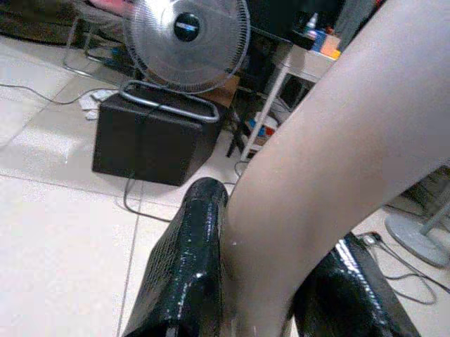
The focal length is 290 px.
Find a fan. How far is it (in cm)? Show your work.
Position in the image: (186, 45)
Opposite edges: (131, 55), (241, 61)
Apparent span = sqrt((241 - 131)^2 + (61 - 55)^2) = 110 px
Actual span ≈ 38.0 cm
Depth = focal length * actual span / apparent span = 290 * 38.0 / 110 = 100.2 cm
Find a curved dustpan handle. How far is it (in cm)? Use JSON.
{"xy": [213, 119], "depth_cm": 108.9}
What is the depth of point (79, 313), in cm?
69.4
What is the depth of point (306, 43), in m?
1.182
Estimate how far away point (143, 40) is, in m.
0.948
